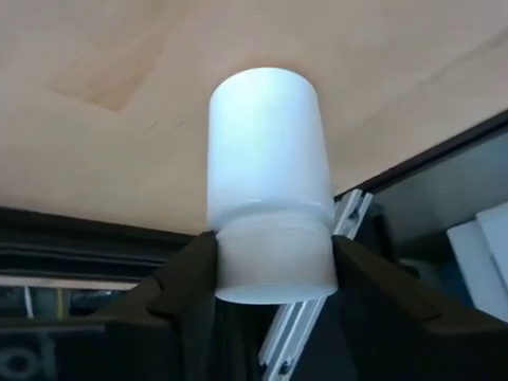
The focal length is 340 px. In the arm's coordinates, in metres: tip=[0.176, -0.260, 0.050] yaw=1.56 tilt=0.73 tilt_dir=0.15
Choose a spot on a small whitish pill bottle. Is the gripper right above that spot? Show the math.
Small whitish pill bottle: pixel (266, 180)
Spot straight below the gripper: (278, 253)
Offset right in the picture: about -0.003 m
Offset up in the picture: about 0.023 m
Picture right, in the arm's axes = (cos(yaw), sin(yaw)) = (cos(1.56), sin(1.56)) = (0.011, 1.000)
Picture up, in the arm's axes = (-sin(yaw), cos(yaw)) = (-1.000, 0.011)
Move = offset right * picture right + offset up * picture up = -0.003 * (0.011, 1.000) + 0.023 * (-1.000, 0.011) = (-0.023, -0.003) m
New position = tip + move = (0.176, -0.260) + (-0.023, -0.003) = (0.153, -0.263) m
Distance to move = sqrt((-0.023)^2 + (-0.003)^2) = 0.023 m
Lined up (within 0.02 m)? 0.023 >= 0.02, so no
